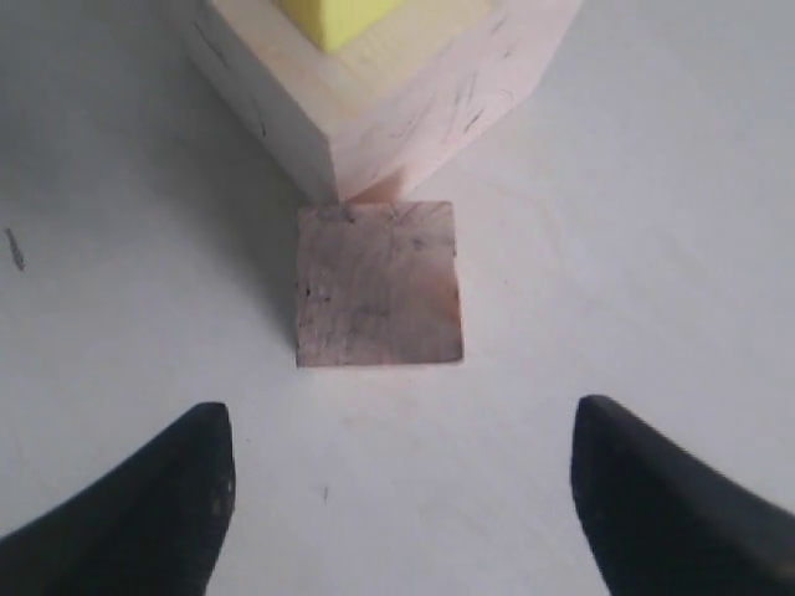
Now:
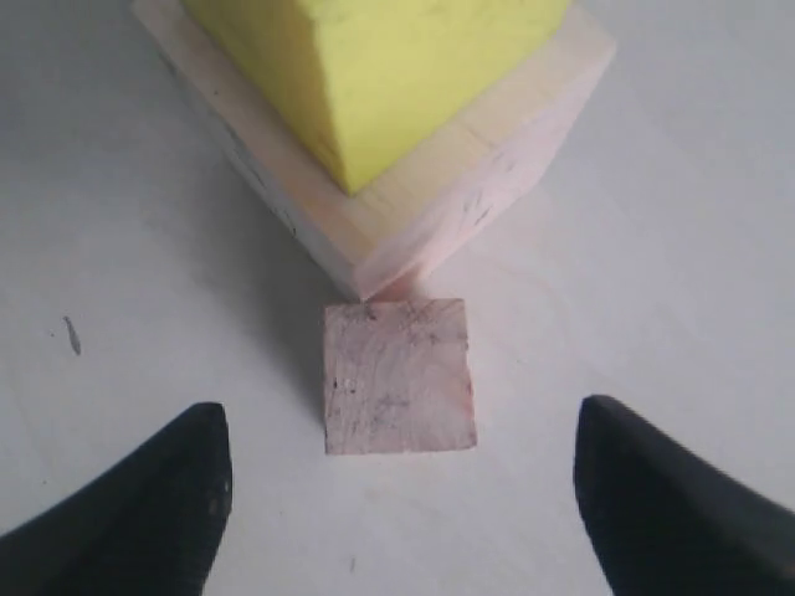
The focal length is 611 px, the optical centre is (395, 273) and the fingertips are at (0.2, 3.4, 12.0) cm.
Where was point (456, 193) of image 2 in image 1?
[448, 67]
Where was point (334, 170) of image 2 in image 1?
[308, 20]
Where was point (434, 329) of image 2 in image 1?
[419, 233]
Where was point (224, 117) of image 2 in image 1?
out of view
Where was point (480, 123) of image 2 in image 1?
out of view
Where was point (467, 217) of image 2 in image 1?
[458, 116]
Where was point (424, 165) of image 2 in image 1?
[413, 22]
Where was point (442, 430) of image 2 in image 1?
[425, 341]
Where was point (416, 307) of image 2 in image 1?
[400, 210]
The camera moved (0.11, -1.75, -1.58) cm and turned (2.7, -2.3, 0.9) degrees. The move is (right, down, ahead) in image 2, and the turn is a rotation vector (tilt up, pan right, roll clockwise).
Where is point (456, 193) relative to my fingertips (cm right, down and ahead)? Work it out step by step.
In image 1: (448, 67)
Lens distortion: small
Without the rotation = (448, 67) rotated by (-2.7, 2.3, -0.9) degrees = (469, 97)
Shift in y = 97 - 193 = -96 px
Pixels from centre = 97 - 273 = -176 px
Depth = (focal length × move down - pixels from centre × move ahead) / shift = (611 × (-1.75) - (-176) × (-1.58)) / (-96) = (-1069.25 - 278.08) / (-96) = -1347.33 / (-96) = 14.0 cm
Right of the camera = (x - centre x) × depth / focal length = (456 - 395) × 14.0 / 611 = 1.4 cm
Down from the camera = (y - centre y) × depth / focal length = (193 - 273) × 14.0 / 611 = -1.8 cm
From the fingertips = (right, down, depth) - fingertips = (1.4, -1.8, 14.0) - (0.2, 3.4, 12.0) = (1.2, -5.2, 2.0) cm
Is that point where the fingertips would close? no
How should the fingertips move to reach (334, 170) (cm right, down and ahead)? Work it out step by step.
In image 1: (308, 20)
Lens distortion: small
Without the rotation = (308, 20) rotated by (-2.7, 2.3, -0.9) degrees = (331, 55)
Shift in y = 55 - 170 = -115 px
Pixels from centre = 55 - 273 = -218 px
Depth = (focal length × move down - pixels from centre × move ahead) / shift = (611 × (-1.75) - (-218) × (-1.58)) / (-115) = (-1069.25 - 344.44) / (-115) = -1413.69 / (-115) = 12.3 cm
Right of the camera = (x - centre x) × depth / focal length = (334 - 395) × 12.3 / 611 = -1.2 cm
Down from the camera = (y - centre y) × depth / focal length = (170 - 273) × 12.3 / 611 = -2.1 cm
From the fingertips = (right, down, depth) - fingertips = (-1.2, -2.1, 12.3) - (0.2, 3.4, 12.0) = (-1.4, -5.5, 0.3) cm
Is that point where the fingertips would close? no
